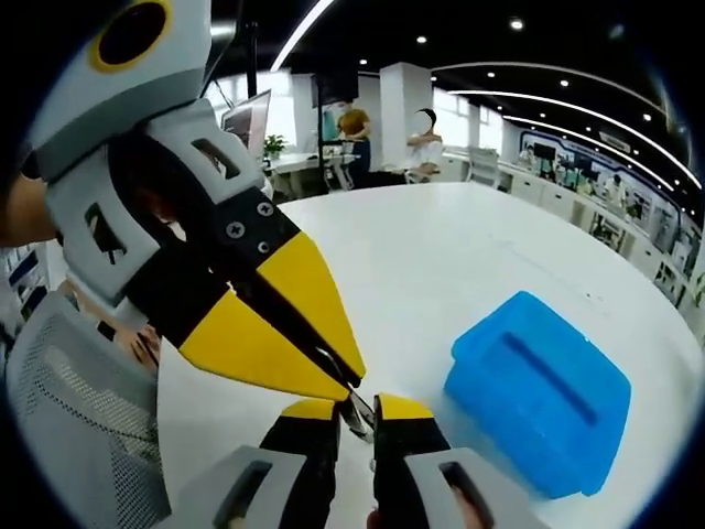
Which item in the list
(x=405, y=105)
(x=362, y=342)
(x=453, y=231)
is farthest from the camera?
(x=405, y=105)

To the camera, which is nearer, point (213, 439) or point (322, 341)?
point (322, 341)

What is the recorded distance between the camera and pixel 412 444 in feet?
0.200

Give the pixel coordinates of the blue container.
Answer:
(540, 398)

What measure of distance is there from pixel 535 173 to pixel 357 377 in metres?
5.312

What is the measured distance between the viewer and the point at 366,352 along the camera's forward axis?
8.24 inches

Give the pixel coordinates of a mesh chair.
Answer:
[77, 442]

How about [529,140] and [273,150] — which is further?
[529,140]

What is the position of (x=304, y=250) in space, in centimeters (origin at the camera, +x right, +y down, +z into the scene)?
(-1.6, -0.9, 6.9)

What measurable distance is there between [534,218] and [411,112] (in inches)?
137.11

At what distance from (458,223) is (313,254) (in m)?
0.493

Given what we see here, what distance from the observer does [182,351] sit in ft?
0.140

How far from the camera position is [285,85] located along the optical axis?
9.878 ft

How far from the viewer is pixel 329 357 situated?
6.7 centimetres

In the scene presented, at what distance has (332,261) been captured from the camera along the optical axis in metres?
0.345

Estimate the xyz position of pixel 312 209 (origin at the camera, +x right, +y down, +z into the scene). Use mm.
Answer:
(-109, -174, 554)

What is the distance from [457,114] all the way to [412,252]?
557.5 cm

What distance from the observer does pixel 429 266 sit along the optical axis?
1.085 feet

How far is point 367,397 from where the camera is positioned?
171 millimetres
